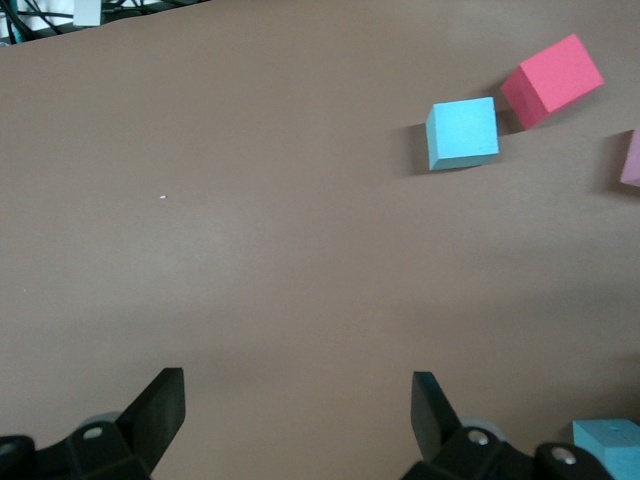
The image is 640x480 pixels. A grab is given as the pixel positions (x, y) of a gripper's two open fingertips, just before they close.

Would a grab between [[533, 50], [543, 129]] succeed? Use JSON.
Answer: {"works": true}

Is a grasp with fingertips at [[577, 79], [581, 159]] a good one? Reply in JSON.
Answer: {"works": false, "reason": "finger_hits_object"}

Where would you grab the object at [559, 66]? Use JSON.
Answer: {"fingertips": [[521, 59], [573, 113]]}

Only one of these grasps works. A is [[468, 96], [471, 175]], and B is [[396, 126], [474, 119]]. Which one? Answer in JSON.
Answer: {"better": "A", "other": "finger_hits_object"}

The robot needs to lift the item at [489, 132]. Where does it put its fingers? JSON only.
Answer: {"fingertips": [[439, 99], [456, 177]]}

